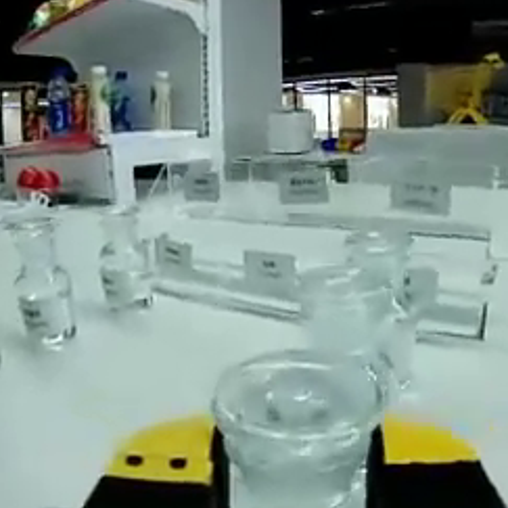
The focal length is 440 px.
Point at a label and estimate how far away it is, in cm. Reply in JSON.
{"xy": [412, 195], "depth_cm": 35.0}
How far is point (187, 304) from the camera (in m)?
0.382
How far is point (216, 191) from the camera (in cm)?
44.2
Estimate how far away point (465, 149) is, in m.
1.119
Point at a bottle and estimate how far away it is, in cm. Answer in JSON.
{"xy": [40, 283], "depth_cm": 28.4}
